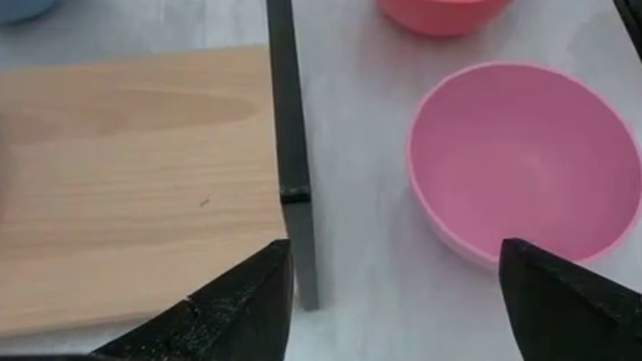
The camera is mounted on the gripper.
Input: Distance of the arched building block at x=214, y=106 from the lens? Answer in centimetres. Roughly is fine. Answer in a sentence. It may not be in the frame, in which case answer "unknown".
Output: unknown
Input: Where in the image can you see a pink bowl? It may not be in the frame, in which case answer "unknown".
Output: x=527, y=164
